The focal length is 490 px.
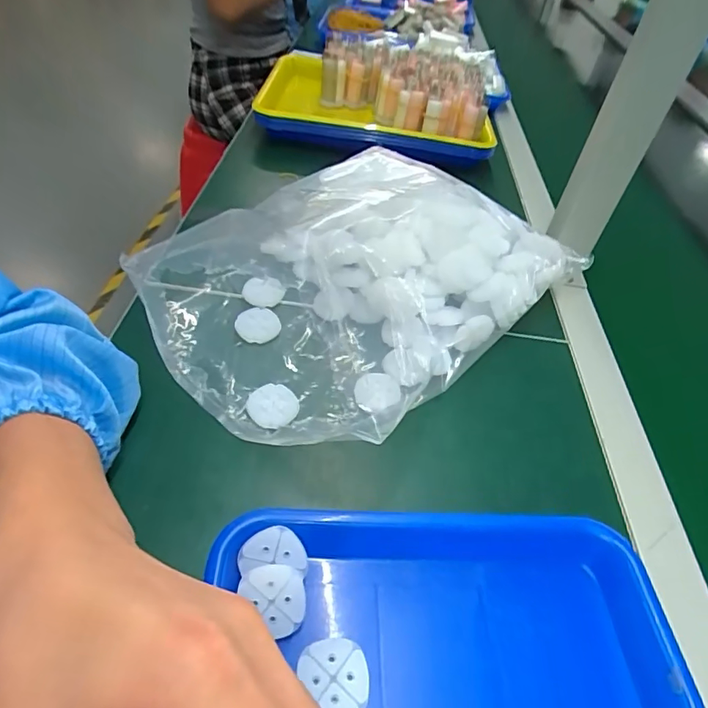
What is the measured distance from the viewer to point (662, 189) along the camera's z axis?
0.416m

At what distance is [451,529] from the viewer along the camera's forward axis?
28.1 cm

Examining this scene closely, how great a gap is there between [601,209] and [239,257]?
33.1 cm

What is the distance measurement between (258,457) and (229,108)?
946mm

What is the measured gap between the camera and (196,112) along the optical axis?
3.742 ft

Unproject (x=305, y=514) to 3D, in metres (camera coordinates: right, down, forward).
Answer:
(-0.027, 0.092, 0.277)

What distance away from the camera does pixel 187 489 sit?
32.2 centimetres

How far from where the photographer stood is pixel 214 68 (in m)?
1.014

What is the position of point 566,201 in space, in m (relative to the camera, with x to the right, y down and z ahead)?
(0.192, -0.137, 0.438)

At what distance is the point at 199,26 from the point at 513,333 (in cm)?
104.4

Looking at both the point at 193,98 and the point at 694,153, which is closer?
the point at 694,153

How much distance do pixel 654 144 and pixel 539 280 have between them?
5.19 inches

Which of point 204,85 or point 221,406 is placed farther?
point 204,85

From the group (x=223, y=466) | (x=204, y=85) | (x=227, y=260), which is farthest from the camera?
(x=204, y=85)

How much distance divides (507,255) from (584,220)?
0.271 feet

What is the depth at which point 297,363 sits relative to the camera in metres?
0.395

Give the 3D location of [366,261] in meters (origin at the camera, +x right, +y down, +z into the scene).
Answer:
(0.011, -0.086, 0.448)

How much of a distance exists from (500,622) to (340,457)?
13.5 centimetres

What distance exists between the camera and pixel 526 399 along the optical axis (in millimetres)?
381

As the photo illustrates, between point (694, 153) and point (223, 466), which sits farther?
point (694, 153)

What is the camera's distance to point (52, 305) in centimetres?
32.8

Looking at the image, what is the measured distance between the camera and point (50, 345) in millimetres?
274

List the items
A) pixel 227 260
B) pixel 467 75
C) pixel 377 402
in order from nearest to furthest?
pixel 377 402, pixel 227 260, pixel 467 75
